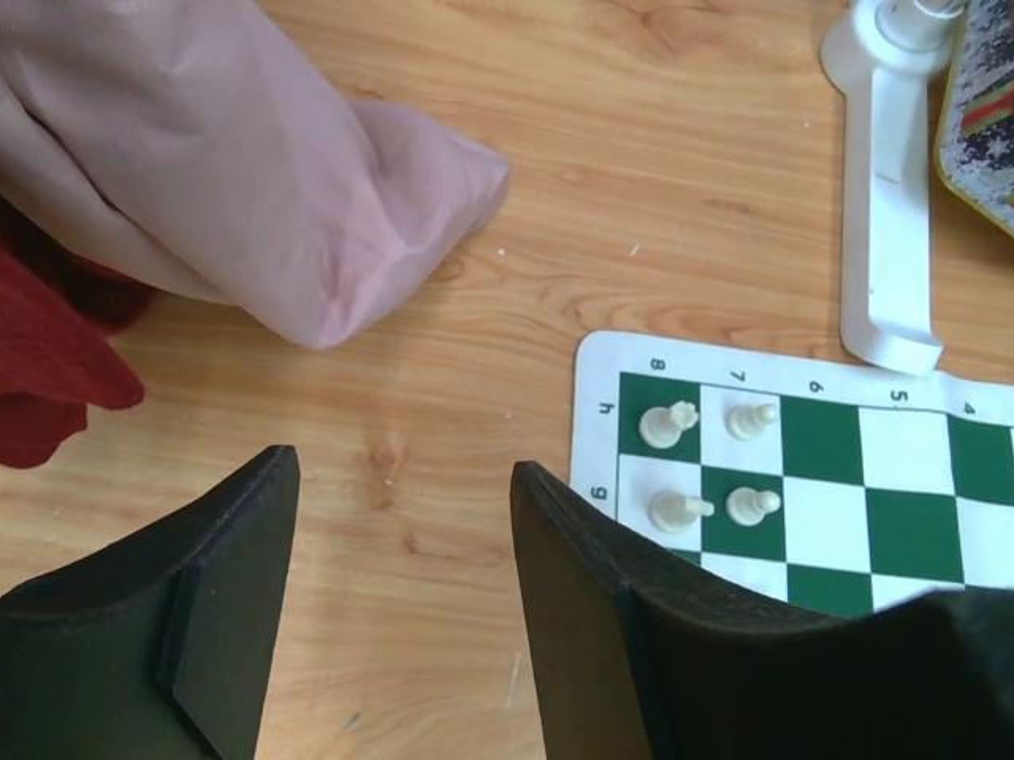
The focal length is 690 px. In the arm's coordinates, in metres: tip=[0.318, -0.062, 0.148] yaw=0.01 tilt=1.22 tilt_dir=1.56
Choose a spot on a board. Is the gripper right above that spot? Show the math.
Board: pixel (910, 463)
Spot straight below the gripper: (382, 546)
Gap right in the image ~ 0.233 m
Gap up in the image ~ 0.041 m
Image right, in the arm's axes = (cos(yaw), sin(yaw)) = (cos(0.01), sin(0.01)) = (1.000, 0.010)
Image up, in the arm's axes = (-sin(yaw), cos(yaw)) = (-0.010, 1.000)
Move = gap right * image right + gap up * image up = 0.233 * (1.000, 0.010) + 0.041 * (-0.010, 1.000) = (0.233, 0.043) m
Target = tip + move = (0.318, -0.062) + (0.233, 0.043) = (0.551, -0.019) m
Length of the move = sqrt(0.233**2 + 0.043**2) = 0.237 m
Lined up (within 0.02 m)? 0.237 >= 0.02, so no
